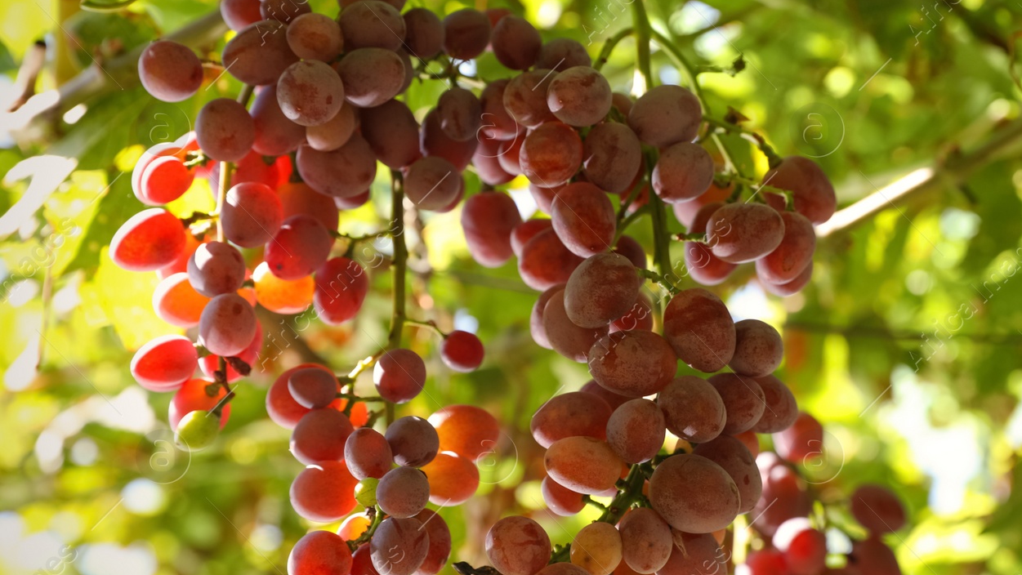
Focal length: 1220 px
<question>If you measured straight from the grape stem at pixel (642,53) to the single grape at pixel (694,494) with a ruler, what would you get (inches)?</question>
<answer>Estimated: 5.1 inches.</answer>
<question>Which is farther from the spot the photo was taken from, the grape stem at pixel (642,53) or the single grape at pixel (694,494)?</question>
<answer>I think the grape stem.</answer>
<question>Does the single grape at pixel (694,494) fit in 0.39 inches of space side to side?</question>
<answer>no</answer>
